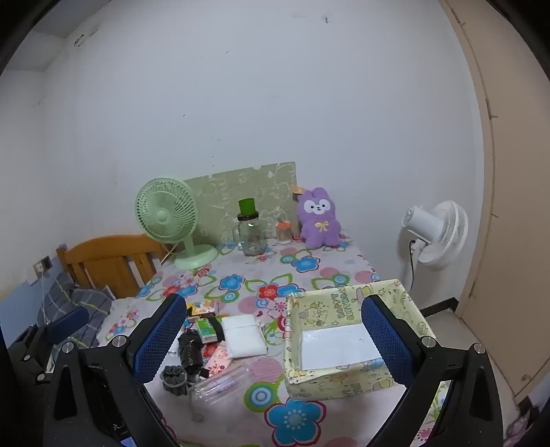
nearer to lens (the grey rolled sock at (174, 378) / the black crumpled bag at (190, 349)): the grey rolled sock
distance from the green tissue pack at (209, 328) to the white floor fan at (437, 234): 0.801 m
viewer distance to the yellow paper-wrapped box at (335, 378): 0.199 m
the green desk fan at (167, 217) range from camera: 0.572 m
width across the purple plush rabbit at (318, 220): 0.126 m
